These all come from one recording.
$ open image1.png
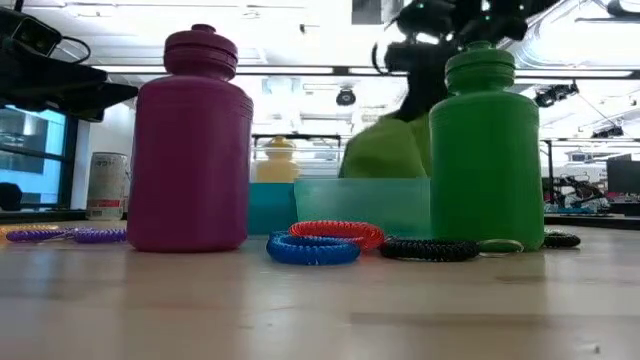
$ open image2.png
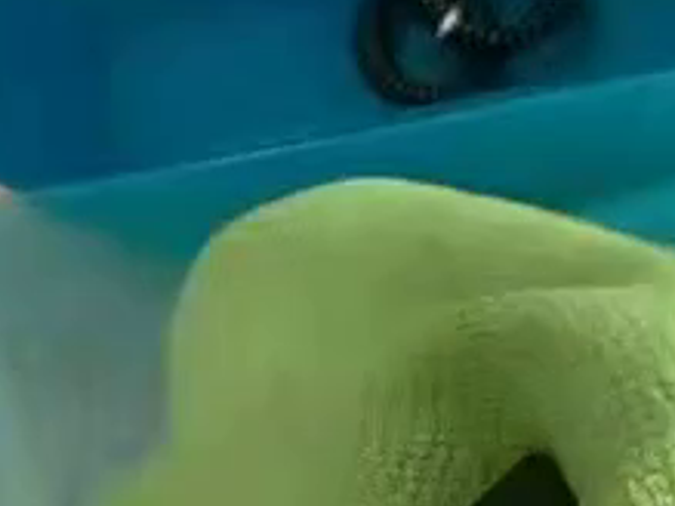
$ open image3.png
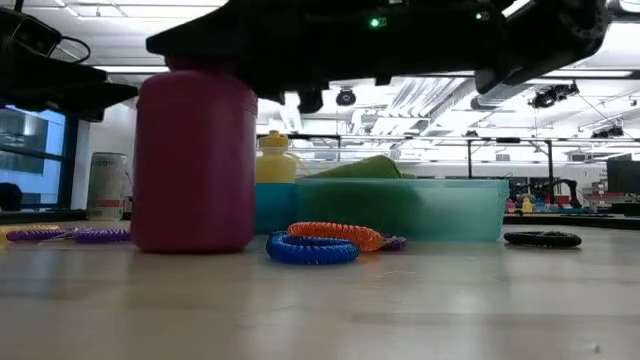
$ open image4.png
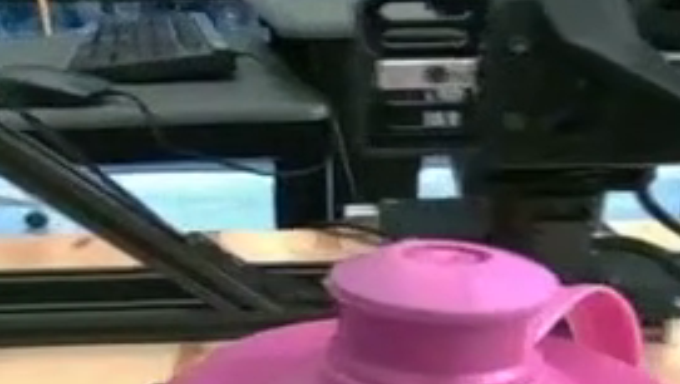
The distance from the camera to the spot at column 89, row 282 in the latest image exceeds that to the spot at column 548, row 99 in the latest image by 21.2 centimeters.
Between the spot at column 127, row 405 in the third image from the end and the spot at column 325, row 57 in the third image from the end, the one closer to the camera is the spot at column 127, row 405 in the third image from the end.
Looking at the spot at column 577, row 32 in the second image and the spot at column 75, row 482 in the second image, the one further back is the spot at column 577, row 32 in the second image.
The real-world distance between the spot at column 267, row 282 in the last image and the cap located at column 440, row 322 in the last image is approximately 34.5 centimeters.
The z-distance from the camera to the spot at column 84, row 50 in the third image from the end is 32.7 centimeters.
